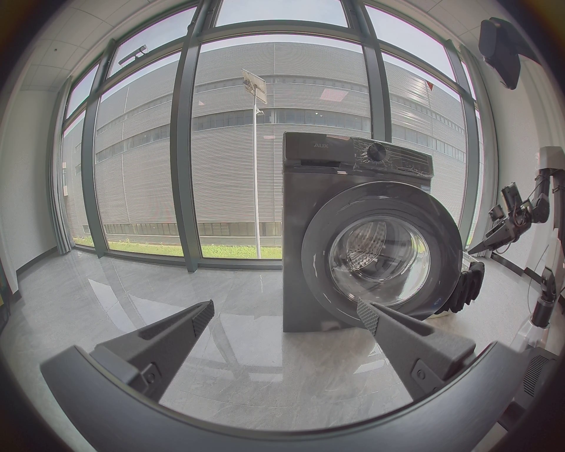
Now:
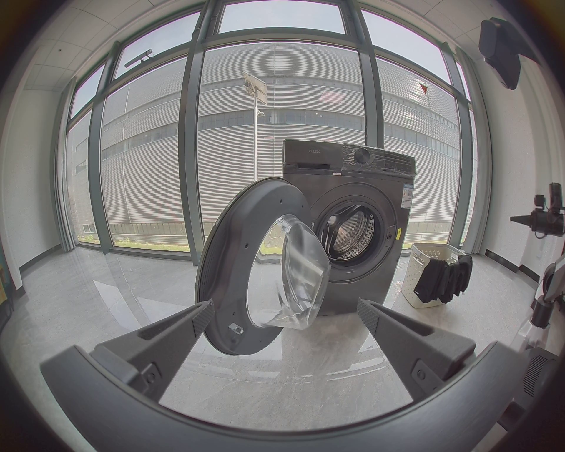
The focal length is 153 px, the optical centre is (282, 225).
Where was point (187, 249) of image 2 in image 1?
[181, 253]
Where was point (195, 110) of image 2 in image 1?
[189, 107]
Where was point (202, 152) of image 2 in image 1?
[201, 152]
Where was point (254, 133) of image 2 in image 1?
[253, 132]
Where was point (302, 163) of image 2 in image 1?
[307, 160]
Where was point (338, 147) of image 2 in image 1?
[349, 142]
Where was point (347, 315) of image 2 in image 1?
[354, 328]
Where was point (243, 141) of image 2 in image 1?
[242, 141]
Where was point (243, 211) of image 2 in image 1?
moved
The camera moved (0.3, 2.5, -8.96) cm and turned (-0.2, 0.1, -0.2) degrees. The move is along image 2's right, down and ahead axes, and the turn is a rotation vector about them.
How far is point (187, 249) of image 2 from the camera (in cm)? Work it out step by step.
In image 1: (181, 253)
Lens distortion: too large to triangulate
Depth by eye ≈ 133.5 cm
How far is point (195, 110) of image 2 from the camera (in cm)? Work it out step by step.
In image 1: (189, 107)
Lens distortion: too large to triangulate
Depth by eye ≈ 95.6 cm
